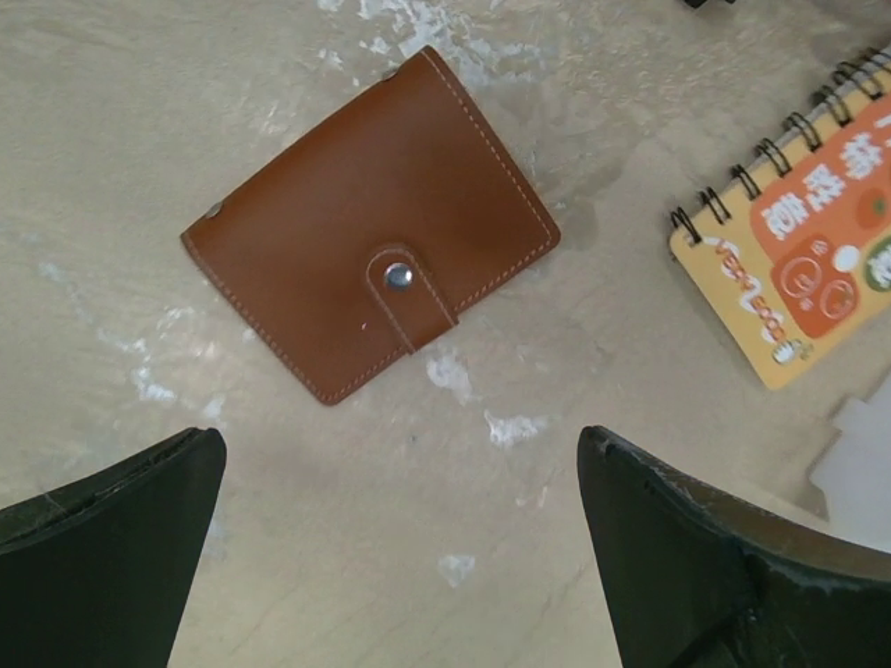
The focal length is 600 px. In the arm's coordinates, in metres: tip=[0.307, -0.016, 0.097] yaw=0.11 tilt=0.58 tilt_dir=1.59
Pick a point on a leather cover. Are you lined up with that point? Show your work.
Leather cover: at (396, 187)
Where the gripper would land: (393, 363)
Offset right in the image ≈ 0.001 m
Offset up in the image ≈ 0.061 m
Image right, in the arm's axes = (cos(yaw), sin(yaw)) = (cos(0.11), sin(0.11)) = (0.994, 0.110)
Image up, in the arm's axes = (-sin(yaw), cos(yaw)) = (-0.110, 0.994)
Move = offset right × image right + offset up × image up = 0.001 × (0.994, 0.110) + 0.061 × (-0.110, 0.994) = (-0.006, 0.061) m
Target = tip + move = (0.307, -0.016) + (-0.006, 0.061) = (0.301, 0.045) m
Distance to move = √((-0.006)² + 0.061²) = 0.061 m
Lined up (within 0.02 m)? 0.061 ≥ 0.02, so no
